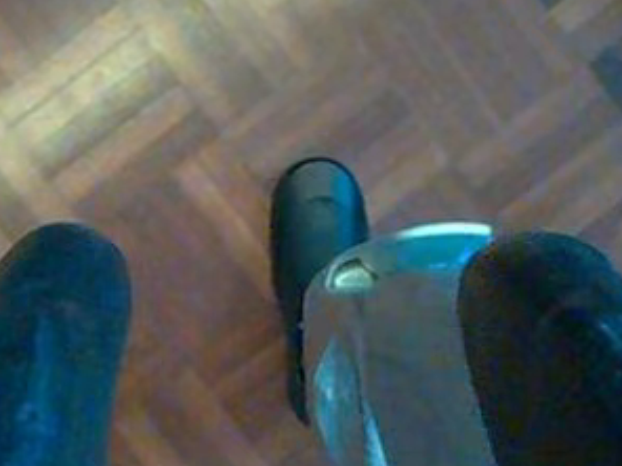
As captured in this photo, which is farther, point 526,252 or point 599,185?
point 599,185

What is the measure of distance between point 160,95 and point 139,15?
0.203 ft

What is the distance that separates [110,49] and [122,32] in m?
0.016

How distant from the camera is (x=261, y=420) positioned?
64.8cm

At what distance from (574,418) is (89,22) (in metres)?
0.599

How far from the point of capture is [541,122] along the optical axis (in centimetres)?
65.1

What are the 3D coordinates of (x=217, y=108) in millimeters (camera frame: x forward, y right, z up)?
(626, -72, 94)

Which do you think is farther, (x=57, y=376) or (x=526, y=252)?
(x=526, y=252)

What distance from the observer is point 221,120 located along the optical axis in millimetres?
626

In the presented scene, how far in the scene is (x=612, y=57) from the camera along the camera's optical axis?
651 mm

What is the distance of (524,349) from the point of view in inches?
3.50

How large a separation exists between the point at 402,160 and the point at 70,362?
0.583 meters

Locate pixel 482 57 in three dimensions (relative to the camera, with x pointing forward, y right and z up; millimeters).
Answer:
(643, 126, 132)

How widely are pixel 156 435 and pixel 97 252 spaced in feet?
1.911

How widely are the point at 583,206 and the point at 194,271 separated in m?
0.301

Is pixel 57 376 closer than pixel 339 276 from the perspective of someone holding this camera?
Yes

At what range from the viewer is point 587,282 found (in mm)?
85

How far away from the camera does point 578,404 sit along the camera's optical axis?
0.075 meters

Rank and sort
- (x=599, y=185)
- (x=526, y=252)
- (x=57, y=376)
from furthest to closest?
(x=599, y=185) → (x=526, y=252) → (x=57, y=376)

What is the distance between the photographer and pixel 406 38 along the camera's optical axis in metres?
0.635

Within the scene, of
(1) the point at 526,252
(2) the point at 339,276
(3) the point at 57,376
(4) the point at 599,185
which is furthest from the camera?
(4) the point at 599,185

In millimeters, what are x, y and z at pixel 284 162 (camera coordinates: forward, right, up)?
(633, -22, 53)

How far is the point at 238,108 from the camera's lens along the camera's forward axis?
2.056 feet
